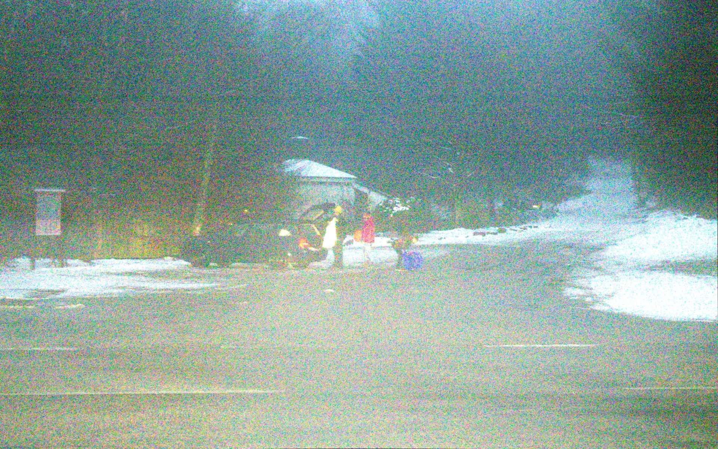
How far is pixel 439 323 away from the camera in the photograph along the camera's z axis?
60.4 ft

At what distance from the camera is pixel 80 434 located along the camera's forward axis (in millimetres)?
8991

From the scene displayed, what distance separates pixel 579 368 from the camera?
12.3 metres

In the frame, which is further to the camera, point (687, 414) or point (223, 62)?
point (223, 62)

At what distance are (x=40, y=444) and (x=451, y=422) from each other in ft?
9.56

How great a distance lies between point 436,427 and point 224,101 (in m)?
27.1

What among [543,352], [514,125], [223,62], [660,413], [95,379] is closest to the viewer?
[660,413]

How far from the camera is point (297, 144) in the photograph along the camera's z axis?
45.2m

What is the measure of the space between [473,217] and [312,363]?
185 ft

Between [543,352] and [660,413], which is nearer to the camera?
[660,413]

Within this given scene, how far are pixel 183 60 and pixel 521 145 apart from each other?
109 feet

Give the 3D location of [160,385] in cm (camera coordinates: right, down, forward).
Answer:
(-169, 143, 1108)

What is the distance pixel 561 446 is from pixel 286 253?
28.1 metres

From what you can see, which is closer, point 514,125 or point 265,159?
point 265,159

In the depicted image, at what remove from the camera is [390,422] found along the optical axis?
9.31m

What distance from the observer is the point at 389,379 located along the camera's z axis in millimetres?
11575

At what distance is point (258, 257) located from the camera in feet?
120

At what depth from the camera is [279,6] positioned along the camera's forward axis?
43.4 meters

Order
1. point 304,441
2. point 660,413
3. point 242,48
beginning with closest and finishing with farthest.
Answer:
point 304,441, point 660,413, point 242,48

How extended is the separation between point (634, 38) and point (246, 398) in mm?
29191

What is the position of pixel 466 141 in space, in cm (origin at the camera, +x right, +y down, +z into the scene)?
(580, -412, 6779)

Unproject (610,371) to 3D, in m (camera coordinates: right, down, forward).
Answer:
(2.45, 1.45, 12.39)

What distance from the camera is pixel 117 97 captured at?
37710 millimetres
